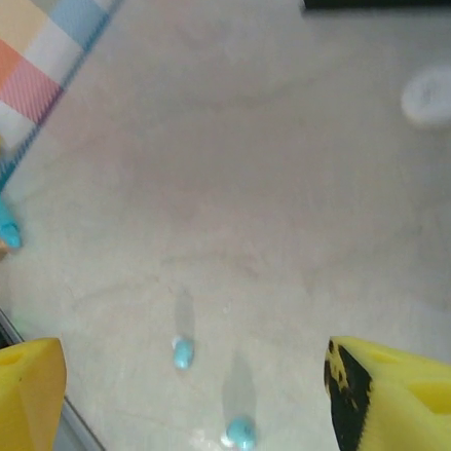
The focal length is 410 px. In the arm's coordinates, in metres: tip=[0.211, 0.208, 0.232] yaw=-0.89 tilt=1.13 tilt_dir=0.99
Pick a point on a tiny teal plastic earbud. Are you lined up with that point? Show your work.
Tiny teal plastic earbud: pixel (184, 347)
Where the gripper would land if lowered straight down: (384, 425)
Gap right in the picture ≈ -0.143 m
Gap up in the picture ≈ 0.065 m
Picture right, in the arm's axes = (cos(yaw), sin(yaw)) = (cos(-0.89), sin(-0.89)) = (0.629, -0.777)
Picture up, in the arm's axes = (-sin(yaw), cos(yaw)) = (0.777, 0.629)
Move = gap right × picture right + gap up × picture up = -0.143 × (0.629, -0.777) + 0.065 × (0.777, 0.629) = (-0.039, 0.152) m
Target = tip + move = (0.211, 0.208) + (-0.039, 0.152) = (0.172, 0.360) m
Length of the move = √((-0.039)² + 0.152²) = 0.157 m
Lined up (within 0.02 m)? 0.157 ≥ 0.02, so no
